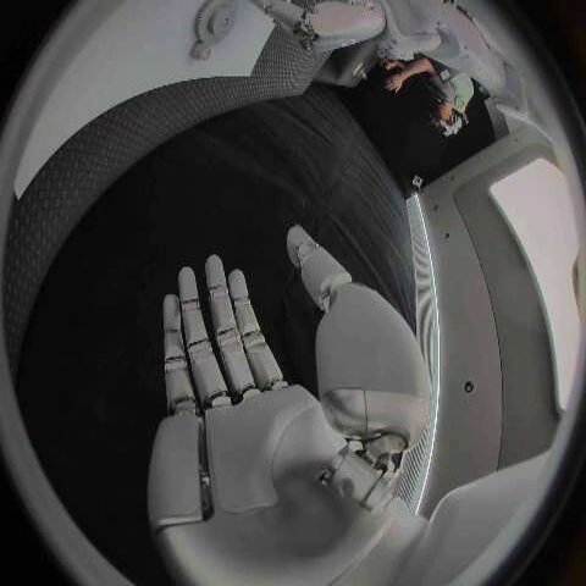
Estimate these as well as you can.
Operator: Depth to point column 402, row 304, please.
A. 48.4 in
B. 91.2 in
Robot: A
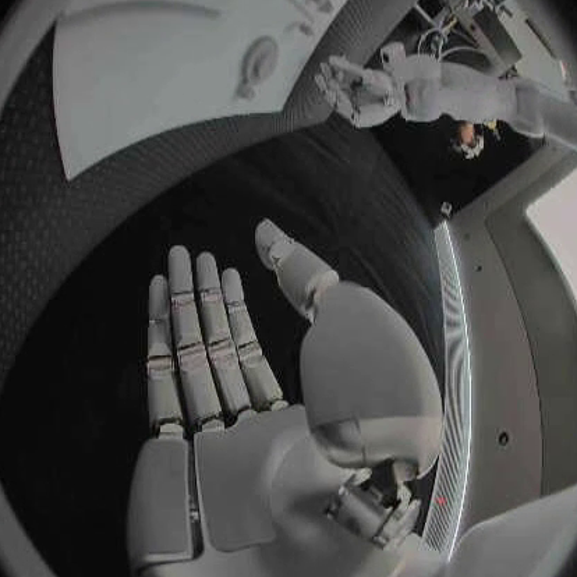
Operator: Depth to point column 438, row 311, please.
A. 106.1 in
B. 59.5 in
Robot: B
